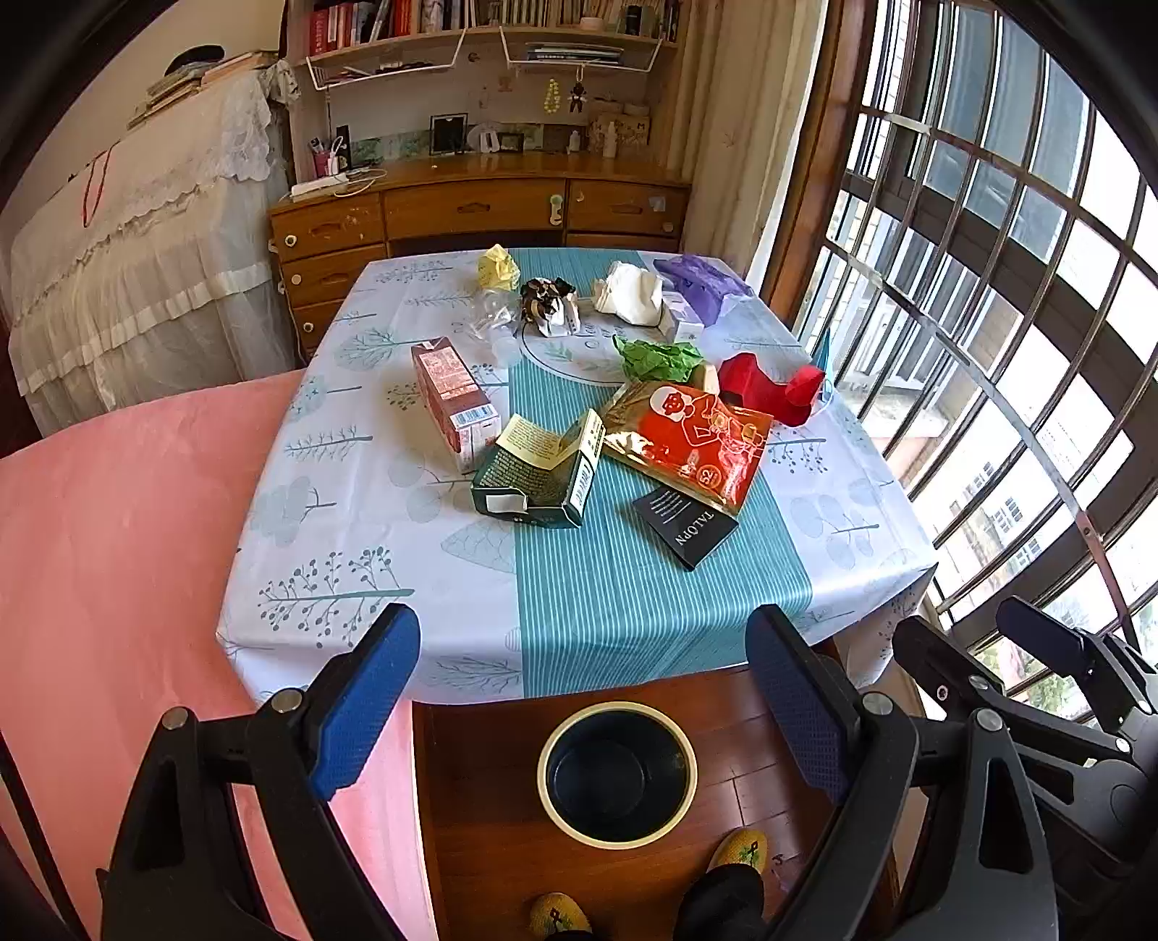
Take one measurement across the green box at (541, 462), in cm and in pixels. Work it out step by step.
True size ~ 8.7 cm
Opposite edges: (488, 448), (594, 477)
Size in the image = sqrt((594 - 488)**2 + (477 - 448)**2) = 110 px
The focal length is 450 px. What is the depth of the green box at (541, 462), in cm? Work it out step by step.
Depth = focal length * true size / size in the image = 450 * 8.7 / 110 = 35.6 cm
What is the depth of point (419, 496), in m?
0.346
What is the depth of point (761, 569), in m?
0.328
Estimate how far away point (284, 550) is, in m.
0.301
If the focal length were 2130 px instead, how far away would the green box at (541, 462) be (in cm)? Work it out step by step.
Depth = focal length * true size / size in the image = 2130 * 8.7 / 110 = 168.5 cm
